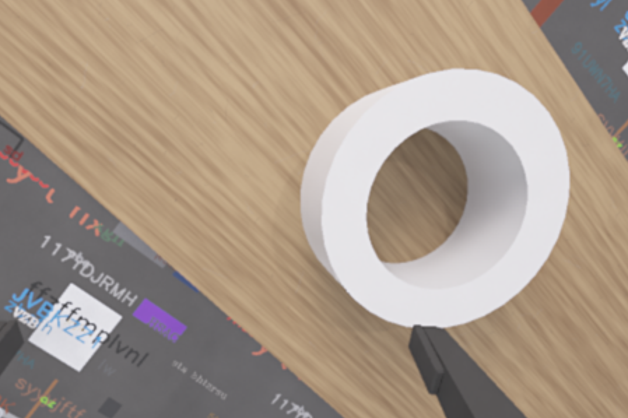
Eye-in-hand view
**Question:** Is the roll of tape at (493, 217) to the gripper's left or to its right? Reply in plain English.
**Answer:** The lateral correction needed for the roll of tape at (493, 217) is to the right.

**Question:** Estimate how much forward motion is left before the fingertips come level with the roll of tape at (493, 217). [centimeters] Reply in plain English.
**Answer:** Along the gripper's pointing direction, the roll of tape at (493, 217) lies ahead of the fingertips by 12.5 cm.

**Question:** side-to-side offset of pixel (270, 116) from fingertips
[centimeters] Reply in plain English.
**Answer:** Laterally, pixel (270, 116) lies away from the gripper tips by 1.5 cm right.

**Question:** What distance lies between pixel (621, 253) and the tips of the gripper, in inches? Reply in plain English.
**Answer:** Measured from the fingertips, pixel (621, 253) is 11.2 in away.

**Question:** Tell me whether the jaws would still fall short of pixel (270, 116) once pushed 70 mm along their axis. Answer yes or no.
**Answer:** Yes

